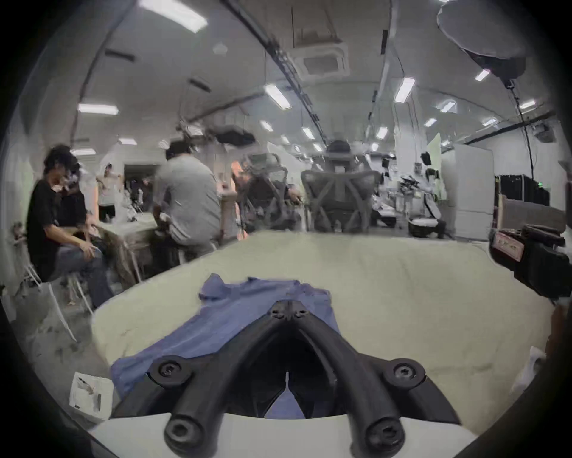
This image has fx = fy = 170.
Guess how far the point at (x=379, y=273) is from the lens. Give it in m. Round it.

Roughly 0.53 meters.

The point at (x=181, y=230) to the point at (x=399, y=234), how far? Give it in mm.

It comes to 3246 millimeters.

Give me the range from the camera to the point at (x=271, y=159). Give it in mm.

Its depth is about 1331 millimeters.

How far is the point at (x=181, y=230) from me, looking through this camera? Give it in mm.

Close to 881 millimeters.

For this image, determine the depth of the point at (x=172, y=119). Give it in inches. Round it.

The point at (x=172, y=119) sits about 188 inches away.

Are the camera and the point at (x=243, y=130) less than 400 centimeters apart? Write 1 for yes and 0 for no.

0

